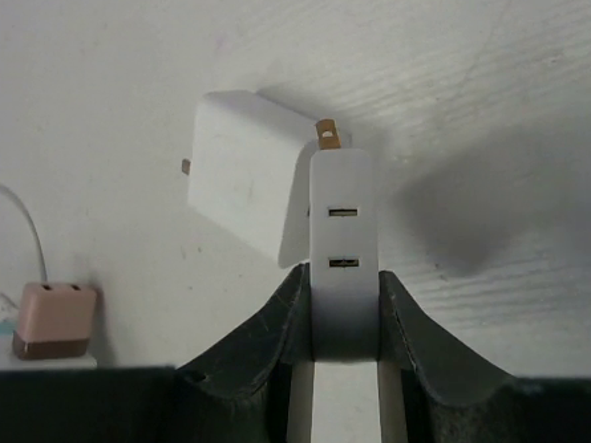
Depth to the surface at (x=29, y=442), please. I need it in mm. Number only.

33

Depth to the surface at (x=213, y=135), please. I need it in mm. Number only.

208

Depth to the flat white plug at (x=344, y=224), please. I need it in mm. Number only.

127

